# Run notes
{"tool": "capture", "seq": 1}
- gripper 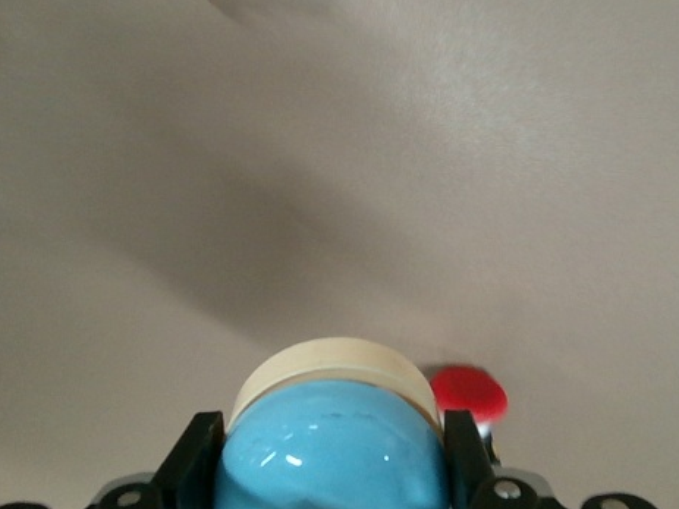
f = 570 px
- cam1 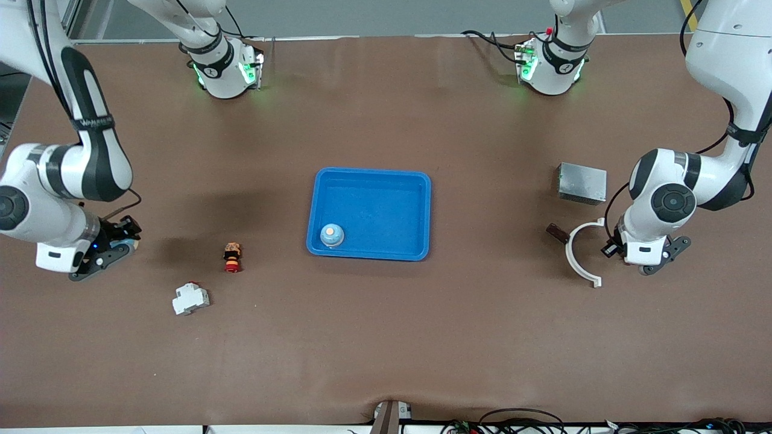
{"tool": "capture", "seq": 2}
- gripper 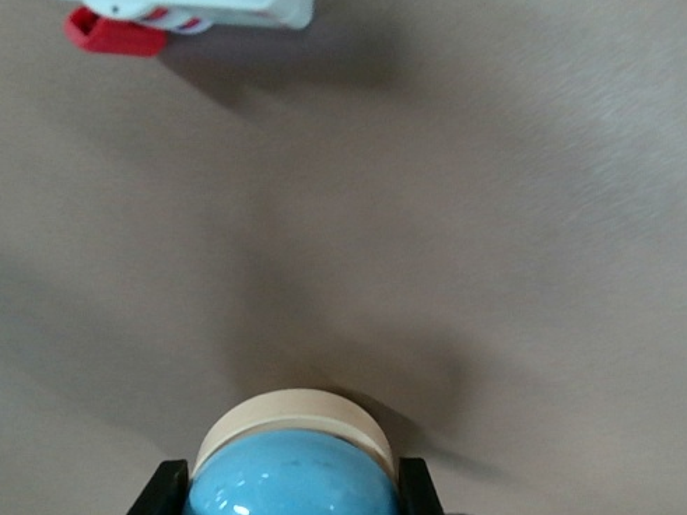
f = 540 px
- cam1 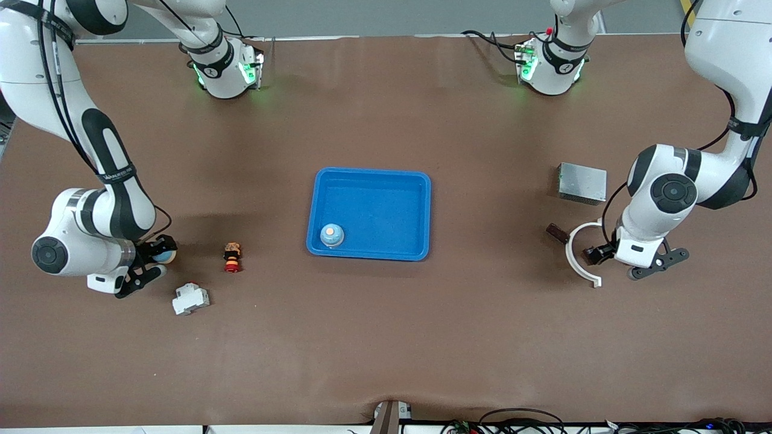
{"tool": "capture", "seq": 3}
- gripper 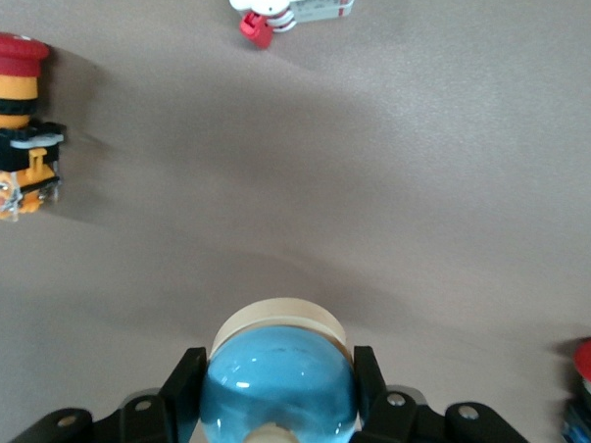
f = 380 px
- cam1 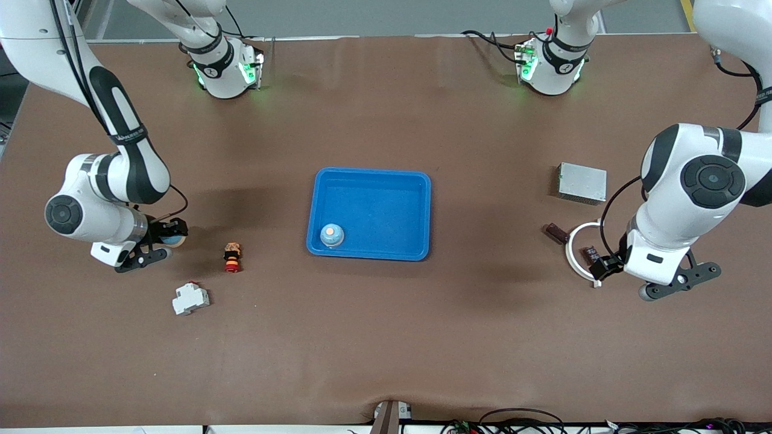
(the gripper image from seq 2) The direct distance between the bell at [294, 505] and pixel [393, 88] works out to 98 mm.
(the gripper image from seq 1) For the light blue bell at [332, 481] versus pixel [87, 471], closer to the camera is the light blue bell at [332, 481].
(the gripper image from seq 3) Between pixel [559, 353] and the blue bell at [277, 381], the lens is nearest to the blue bell at [277, 381].
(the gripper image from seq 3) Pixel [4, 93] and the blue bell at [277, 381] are 155 mm apart.
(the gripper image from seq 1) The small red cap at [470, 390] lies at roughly 270 mm from the camera.
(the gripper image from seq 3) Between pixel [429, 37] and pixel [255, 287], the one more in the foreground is pixel [429, 37].
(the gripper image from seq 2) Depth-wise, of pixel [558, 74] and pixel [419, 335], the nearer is pixel [558, 74].
